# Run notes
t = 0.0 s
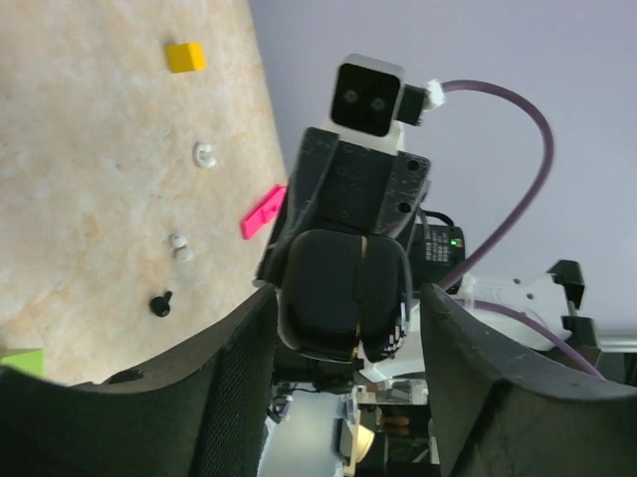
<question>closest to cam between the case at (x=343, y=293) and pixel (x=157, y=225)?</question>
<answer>The case at (x=343, y=293)</answer>
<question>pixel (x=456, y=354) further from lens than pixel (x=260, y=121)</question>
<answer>No</answer>
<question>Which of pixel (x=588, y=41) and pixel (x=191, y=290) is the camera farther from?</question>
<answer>Pixel (x=588, y=41)</answer>
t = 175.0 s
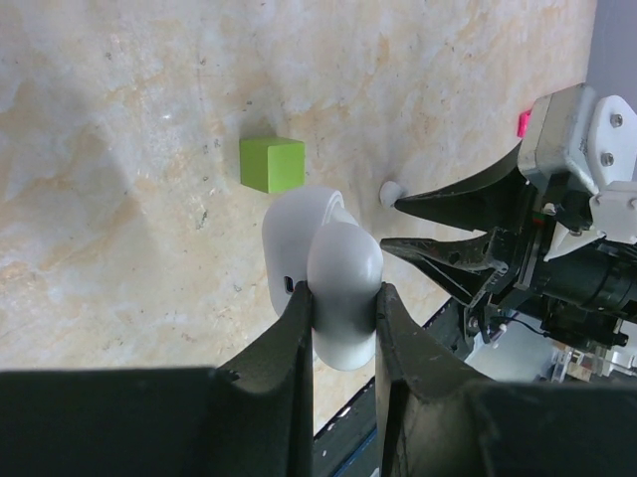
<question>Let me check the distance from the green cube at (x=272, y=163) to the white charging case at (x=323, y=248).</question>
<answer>109 mm</answer>
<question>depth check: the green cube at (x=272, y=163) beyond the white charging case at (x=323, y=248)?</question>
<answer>Yes</answer>
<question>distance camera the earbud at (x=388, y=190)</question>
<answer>334 mm</answer>
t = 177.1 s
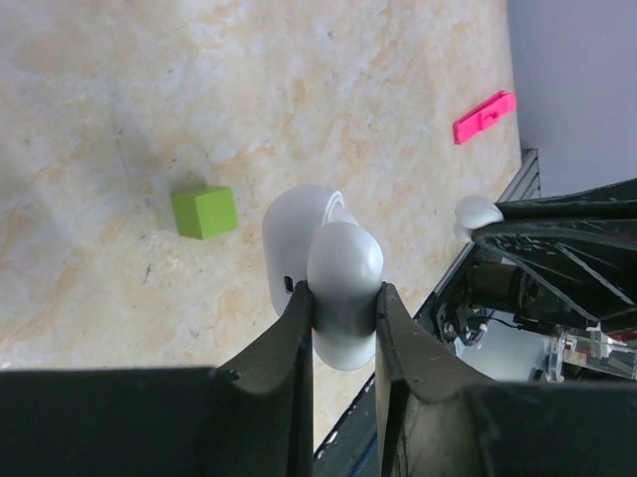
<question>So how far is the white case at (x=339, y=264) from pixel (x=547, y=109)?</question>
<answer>693 mm</answer>
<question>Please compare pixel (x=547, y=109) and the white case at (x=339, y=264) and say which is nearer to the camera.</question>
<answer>The white case at (x=339, y=264)</answer>
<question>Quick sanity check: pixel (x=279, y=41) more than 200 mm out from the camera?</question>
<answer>Yes</answer>
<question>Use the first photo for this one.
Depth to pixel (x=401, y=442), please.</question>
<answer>4338 mm</answer>
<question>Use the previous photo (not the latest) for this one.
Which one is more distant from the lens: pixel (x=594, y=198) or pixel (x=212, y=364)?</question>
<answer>Pixel (x=212, y=364)</answer>
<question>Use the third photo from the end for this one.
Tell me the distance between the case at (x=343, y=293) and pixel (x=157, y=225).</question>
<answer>288 mm</answer>
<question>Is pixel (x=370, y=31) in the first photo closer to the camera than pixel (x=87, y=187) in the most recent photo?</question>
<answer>No</answer>
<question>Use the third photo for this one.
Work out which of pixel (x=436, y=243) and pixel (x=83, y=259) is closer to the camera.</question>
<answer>Pixel (x=83, y=259)</answer>
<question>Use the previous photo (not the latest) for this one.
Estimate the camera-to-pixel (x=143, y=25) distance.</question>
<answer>188 mm</answer>
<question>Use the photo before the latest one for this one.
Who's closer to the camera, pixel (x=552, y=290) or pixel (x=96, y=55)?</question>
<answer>Pixel (x=96, y=55)</answer>
